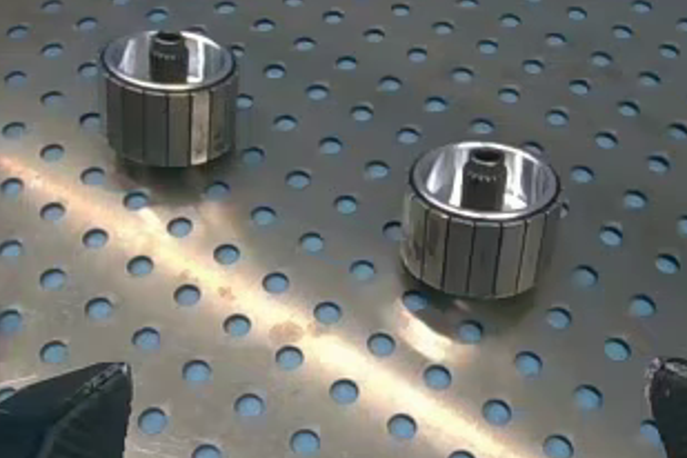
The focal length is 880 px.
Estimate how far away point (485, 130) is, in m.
0.277
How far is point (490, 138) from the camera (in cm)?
27.2
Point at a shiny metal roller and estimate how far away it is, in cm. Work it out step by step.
Location: (172, 81)
Opposite edges: (168, 32), (168, 165)
Size in pixels = 165 − 32 = 133 px
Physical size ≈ 3.8 cm
Distance from the camera = focal length × physical size ÷ size in pixels = 880 × 3.8 ÷ 133 = 25.1 cm
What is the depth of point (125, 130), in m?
0.244
